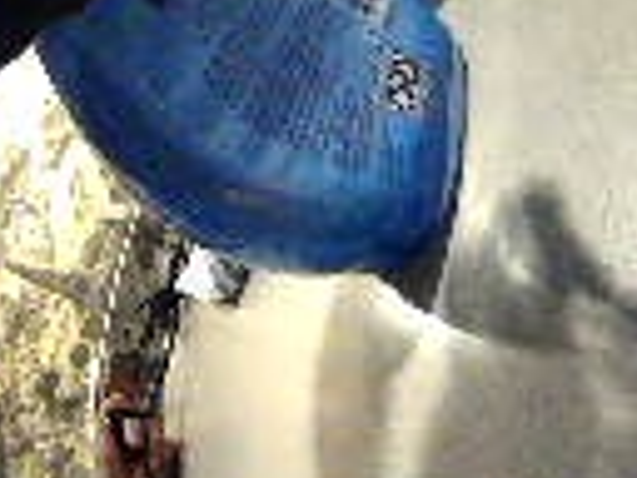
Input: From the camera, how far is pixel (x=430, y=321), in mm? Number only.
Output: 102
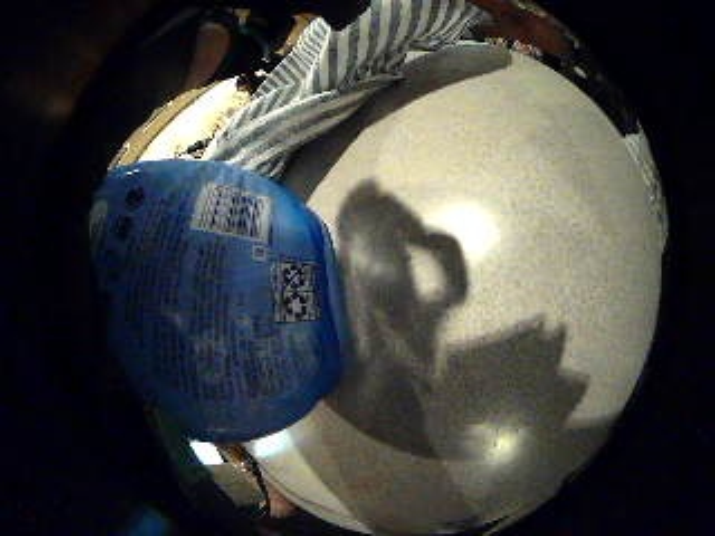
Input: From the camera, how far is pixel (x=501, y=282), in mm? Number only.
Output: 47
